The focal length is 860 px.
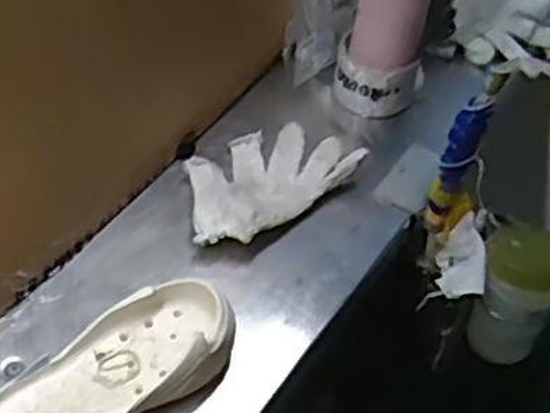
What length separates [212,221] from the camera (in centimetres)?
73.5

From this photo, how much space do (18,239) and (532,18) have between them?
647mm

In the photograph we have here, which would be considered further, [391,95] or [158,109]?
[391,95]

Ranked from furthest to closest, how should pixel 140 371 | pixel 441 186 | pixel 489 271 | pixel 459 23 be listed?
pixel 459 23, pixel 489 271, pixel 441 186, pixel 140 371

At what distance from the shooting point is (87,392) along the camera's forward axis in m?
0.63

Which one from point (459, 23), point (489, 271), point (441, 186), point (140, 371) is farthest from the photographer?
point (459, 23)

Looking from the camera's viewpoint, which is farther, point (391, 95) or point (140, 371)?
point (391, 95)

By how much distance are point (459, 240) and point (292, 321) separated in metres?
0.22

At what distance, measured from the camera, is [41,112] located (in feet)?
2.25

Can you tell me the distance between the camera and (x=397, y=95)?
865mm

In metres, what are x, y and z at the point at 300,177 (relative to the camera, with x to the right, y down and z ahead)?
(0.024, -0.026, 0.797)

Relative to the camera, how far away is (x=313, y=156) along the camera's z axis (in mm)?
823

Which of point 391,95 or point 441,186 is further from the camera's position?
point 391,95

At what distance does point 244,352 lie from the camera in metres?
0.68

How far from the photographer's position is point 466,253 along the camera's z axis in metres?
0.83

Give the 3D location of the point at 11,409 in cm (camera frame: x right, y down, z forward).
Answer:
(-18.8, 14.5, 60.7)

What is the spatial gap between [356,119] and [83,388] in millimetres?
424

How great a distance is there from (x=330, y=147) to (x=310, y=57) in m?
0.11

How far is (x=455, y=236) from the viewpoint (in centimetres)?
82.9

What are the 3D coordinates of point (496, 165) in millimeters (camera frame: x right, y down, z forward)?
(310, -58, 1223)

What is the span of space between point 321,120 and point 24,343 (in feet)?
1.33

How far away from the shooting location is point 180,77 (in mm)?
776

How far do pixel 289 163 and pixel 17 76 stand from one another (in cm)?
26.6
